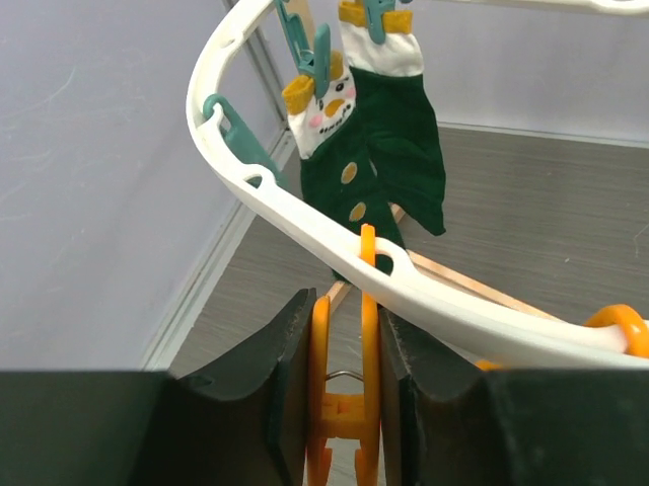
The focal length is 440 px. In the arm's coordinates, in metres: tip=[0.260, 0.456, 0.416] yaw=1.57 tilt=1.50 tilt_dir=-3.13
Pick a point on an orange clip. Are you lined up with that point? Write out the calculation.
Orange clip: at (343, 414)
Spot straight below the gripper: (442, 477)
Gap right in the image ≈ 0.006 m (measured parallel to the ground, though from here the point appears left of the landing spot)
Gap up in the image ≈ -0.043 m (measured parallel to the ground, though from here the point appears above the landing spot)
Image right, in the arm's axes = (cos(yaw), sin(yaw)) = (cos(1.57), sin(1.57)) = (0.001, 1.000)
Image up, in the arm's axes = (-sin(yaw), cos(yaw)) = (-1.000, 0.001)
Move = gap right × image right + gap up × image up = 0.006 × (0.001, 1.000) + (-0.043) × (-1.000, 0.001) = (0.043, 0.006) m
New position = tip + move = (0.260, 0.456) + (0.043, 0.006) = (0.303, 0.462) m
Distance to move = √(0.043² + 0.006²) = 0.043 m
Lined up (within 0.02 m)? 0.043 ≥ 0.02, so no
